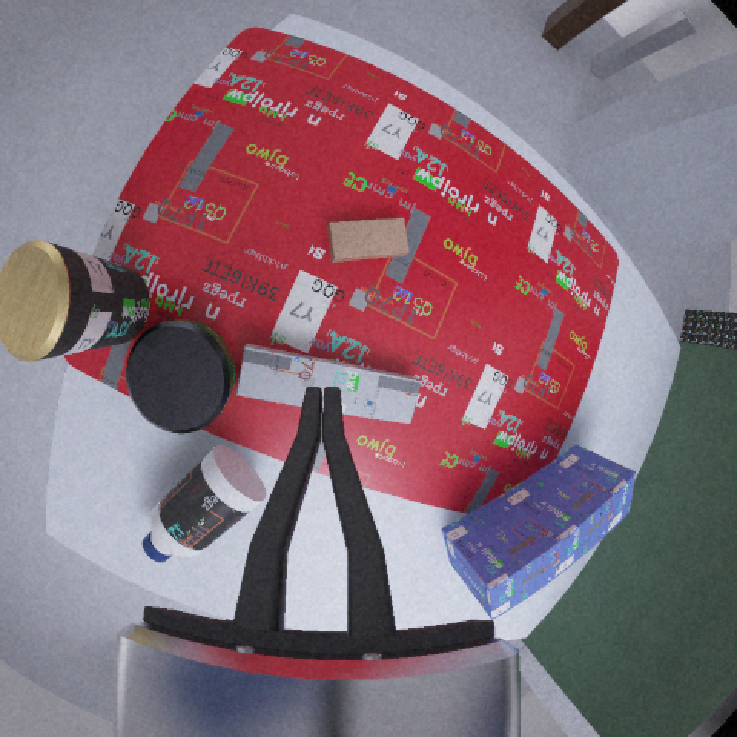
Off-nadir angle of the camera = 17 deg
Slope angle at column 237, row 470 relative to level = 90 deg
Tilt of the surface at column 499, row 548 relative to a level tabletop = 90 deg
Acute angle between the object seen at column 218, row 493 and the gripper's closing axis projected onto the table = 41 deg
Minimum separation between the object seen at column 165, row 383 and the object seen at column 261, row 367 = 0.004m
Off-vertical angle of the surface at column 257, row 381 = 90 deg
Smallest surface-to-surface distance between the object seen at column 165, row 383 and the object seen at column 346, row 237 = 0.107m
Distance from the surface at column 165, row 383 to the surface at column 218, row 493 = 0.089m
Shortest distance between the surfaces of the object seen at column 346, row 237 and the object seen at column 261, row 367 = 0.078m
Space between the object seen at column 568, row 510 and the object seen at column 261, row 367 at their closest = 0.147m
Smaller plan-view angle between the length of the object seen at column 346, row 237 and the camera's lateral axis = 7 deg
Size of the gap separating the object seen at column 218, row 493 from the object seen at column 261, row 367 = 0.045m
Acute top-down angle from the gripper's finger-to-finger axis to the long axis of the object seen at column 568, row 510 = 19 deg
